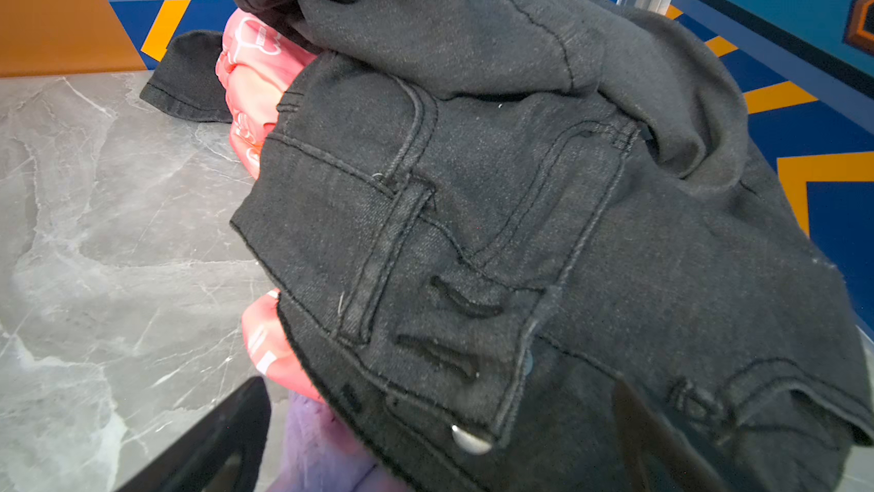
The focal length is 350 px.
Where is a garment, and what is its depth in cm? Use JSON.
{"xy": [515, 200], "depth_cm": 14.6}
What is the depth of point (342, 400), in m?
0.12
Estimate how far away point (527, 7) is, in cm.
17.3
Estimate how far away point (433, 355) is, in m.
0.11
